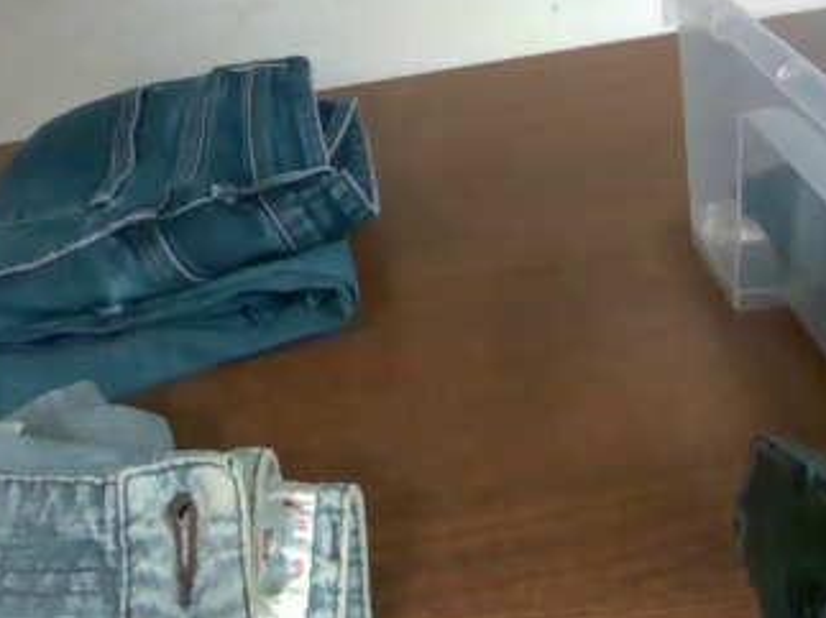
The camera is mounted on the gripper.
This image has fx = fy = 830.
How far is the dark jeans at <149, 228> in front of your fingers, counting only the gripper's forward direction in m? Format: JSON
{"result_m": 0.254}

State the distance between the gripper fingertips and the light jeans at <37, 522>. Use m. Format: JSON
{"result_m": 0.195}

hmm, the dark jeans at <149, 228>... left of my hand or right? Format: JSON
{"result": "left"}

